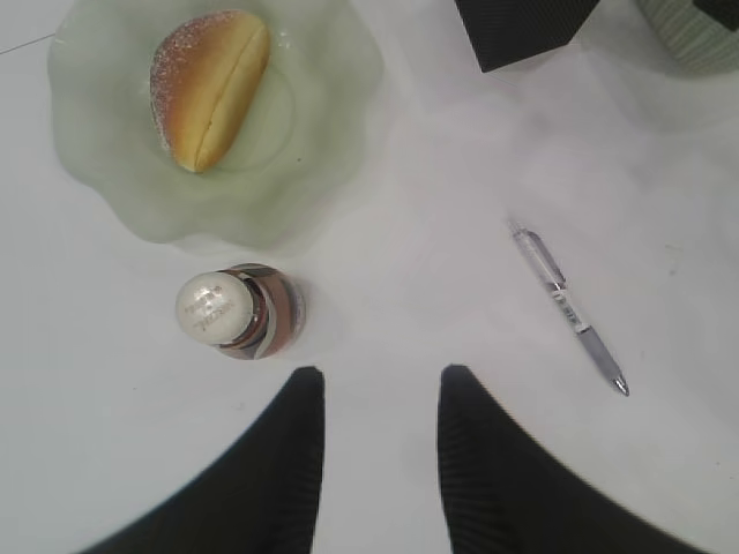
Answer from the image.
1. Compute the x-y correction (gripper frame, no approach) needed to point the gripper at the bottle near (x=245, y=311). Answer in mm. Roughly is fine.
59 millimetres left, 40 millimetres down
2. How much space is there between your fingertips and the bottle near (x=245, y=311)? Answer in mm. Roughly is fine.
roughly 145 millimetres
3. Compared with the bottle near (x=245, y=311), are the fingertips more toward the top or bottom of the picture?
bottom
